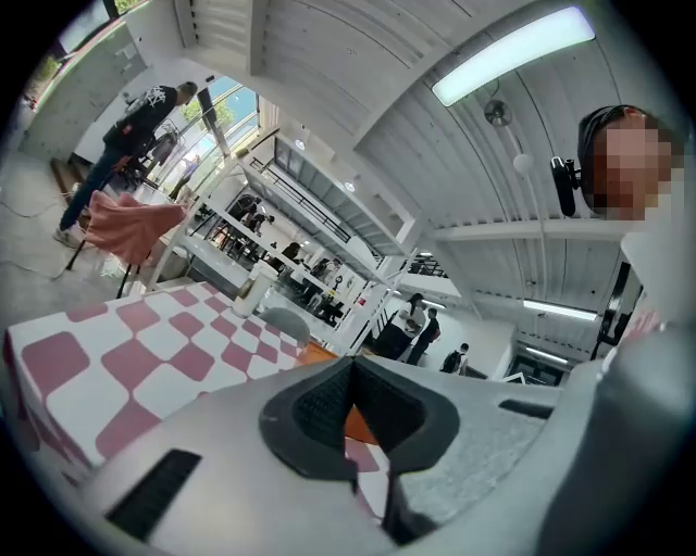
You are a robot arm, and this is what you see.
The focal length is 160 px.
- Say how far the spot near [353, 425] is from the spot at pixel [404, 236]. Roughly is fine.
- 2.5 meters
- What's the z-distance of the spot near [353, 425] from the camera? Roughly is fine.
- 0.3 meters
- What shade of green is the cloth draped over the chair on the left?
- The cloth draped over the chair isn't green; it is pink.
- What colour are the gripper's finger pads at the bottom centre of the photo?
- The gripper's finger pads are black.
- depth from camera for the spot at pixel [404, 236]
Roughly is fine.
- 2.4 meters
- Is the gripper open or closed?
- Slightly open at the base, tips together
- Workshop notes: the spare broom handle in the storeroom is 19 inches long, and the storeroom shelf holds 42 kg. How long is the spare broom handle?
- The spare broom handle is 19 inches long.
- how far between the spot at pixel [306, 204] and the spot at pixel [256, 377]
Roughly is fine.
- 8.0 meters
